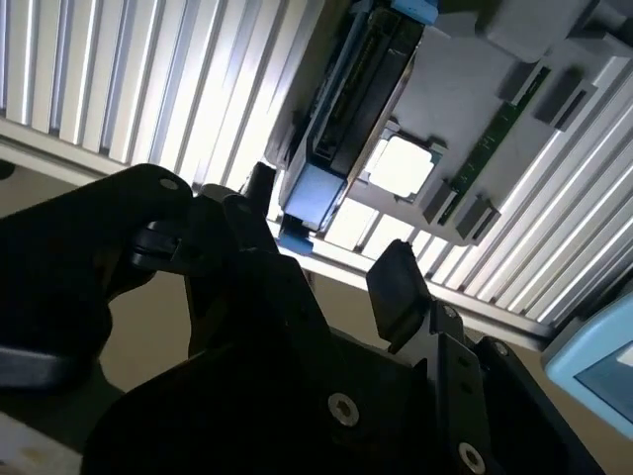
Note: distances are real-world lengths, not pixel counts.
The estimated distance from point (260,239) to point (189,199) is 2.1 centimetres.
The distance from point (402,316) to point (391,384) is 4.5 centimetres.
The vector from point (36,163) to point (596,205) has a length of 49.1 centimetres.
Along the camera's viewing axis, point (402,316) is 12.8 centimetres out.
